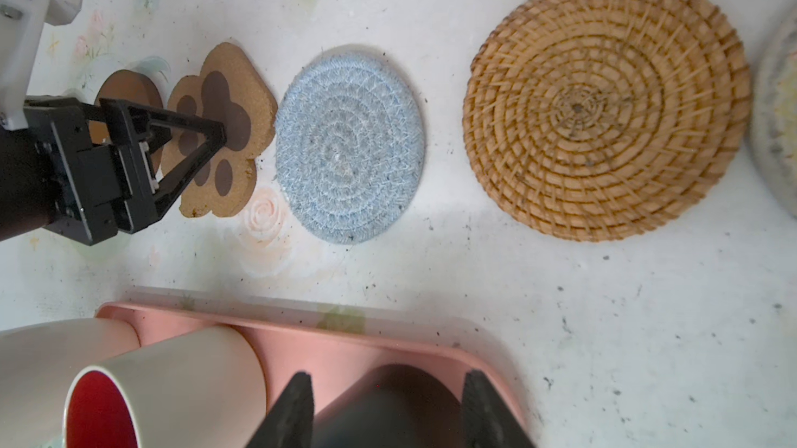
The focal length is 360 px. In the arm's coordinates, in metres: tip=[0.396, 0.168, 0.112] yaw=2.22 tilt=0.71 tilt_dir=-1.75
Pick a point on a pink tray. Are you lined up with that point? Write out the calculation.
Pink tray: pixel (337, 357)
Going straight down, the gripper lands at: (484, 299)
Error right in the image ≈ -0.085 m
Error up in the image ≈ -0.041 m
Image right, in the arm's axes = (cos(yaw), sin(yaw)) = (cos(2.22), sin(2.22)) = (-0.605, 0.797)
Image up, in the arm's axes = (-sin(yaw), cos(yaw)) = (-0.797, -0.605)
Move = error right · image right + error up · image up = -0.085 · (-0.605, 0.797) + (-0.041) · (-0.797, -0.605) = (0.084, -0.043) m
Target = tip + move = (0.396, 0.168) + (0.084, -0.043) = (0.480, 0.125) m
Length of the move = √(0.084² + (-0.043)²) = 0.094 m
Lined up (within 0.02 m)? 0.094 ≥ 0.02, so no
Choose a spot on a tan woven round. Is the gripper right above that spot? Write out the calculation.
Tan woven round: pixel (609, 104)
Going straight down, the gripper lands at: (484, 299)
Error right in the image ≈ 0.055 m
Error up in the image ≈ 0.084 m
Image right, in the arm's axes = (cos(yaw), sin(yaw)) = (cos(2.22), sin(2.22)) = (-0.605, 0.797)
Image up, in the arm's axes = (-sin(yaw), cos(yaw)) = (-0.797, -0.605)
Move = error right · image right + error up · image up = 0.055 · (-0.605, 0.797) + 0.084 · (-0.797, -0.605) = (-0.100, -0.007) m
Target = tip + move = (0.396, 0.168) + (-0.100, -0.007) = (0.296, 0.161) m
Length of the move = √((-0.100)² + (-0.007)²) = 0.100 m
Lined up (within 0.02 m)? 0.100 ≥ 0.02, so no
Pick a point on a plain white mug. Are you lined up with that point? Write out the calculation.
Plain white mug: pixel (4, 373)
Going straight down, the gripper lands at: (484, 299)
Error right in the image ≈ -0.288 m
Error up in the image ≈ -0.059 m
Image right, in the arm's axes = (cos(yaw), sin(yaw)) = (cos(2.22), sin(2.22)) = (-0.605, 0.797)
Image up, in the arm's axes = (-sin(yaw), cos(yaw)) = (-0.797, -0.605)
Move = error right · image right + error up · image up = -0.288 · (-0.605, 0.797) + (-0.059) · (-0.797, -0.605) = (0.221, -0.194) m
Target = tip + move = (0.396, 0.168) + (0.221, -0.194) = (0.617, -0.026) m
Length of the move = √(0.221² + (-0.194)²) = 0.294 m
Lined up (within 0.02 m)? 0.294 ≥ 0.02, so no
